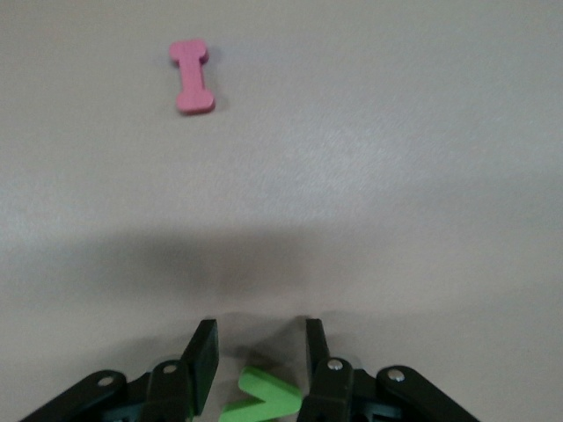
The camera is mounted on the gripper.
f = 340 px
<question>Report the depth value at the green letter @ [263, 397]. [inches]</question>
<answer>About 6.1 in</answer>
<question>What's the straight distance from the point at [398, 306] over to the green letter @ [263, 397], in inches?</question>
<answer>About 3.0 in</answer>
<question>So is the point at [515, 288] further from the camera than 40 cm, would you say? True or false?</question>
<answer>False</answer>
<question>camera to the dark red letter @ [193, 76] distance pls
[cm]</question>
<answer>About 14.9 cm</answer>
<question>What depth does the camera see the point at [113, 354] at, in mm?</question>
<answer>About 157 mm</answer>
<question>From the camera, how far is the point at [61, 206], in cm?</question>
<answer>About 15.5 cm</answer>
